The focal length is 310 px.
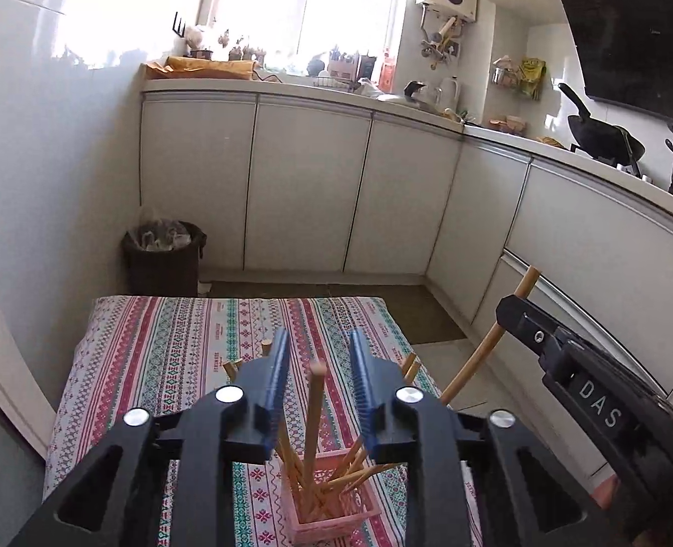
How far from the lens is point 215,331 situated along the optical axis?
514 millimetres

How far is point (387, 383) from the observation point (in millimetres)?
90

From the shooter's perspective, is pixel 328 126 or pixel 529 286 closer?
pixel 529 286

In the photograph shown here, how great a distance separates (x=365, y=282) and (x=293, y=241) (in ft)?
1.281

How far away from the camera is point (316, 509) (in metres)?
0.246

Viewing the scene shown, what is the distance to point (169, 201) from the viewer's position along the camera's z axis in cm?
96.9

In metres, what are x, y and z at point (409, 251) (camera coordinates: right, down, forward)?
(0.327, -0.095, 1.347)

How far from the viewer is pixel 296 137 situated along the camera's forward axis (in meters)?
0.980

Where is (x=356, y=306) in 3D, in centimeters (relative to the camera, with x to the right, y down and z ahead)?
(4.3, 7.1, 67.0)

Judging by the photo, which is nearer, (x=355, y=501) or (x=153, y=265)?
(x=355, y=501)

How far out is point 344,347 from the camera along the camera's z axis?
555 mm

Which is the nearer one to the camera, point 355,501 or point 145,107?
point 355,501

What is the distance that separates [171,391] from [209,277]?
0.842m

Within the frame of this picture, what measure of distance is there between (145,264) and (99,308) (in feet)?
1.111

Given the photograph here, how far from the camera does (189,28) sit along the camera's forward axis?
1.002 meters

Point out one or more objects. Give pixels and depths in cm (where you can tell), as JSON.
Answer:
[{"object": "chopsticks", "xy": [311, 451]}, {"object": "pink basket", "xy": [337, 519], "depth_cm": 20.1}, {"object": "striped worktop", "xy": [163, 350], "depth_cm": 44.1}]

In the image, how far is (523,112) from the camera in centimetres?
130.1

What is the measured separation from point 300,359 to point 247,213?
721 millimetres
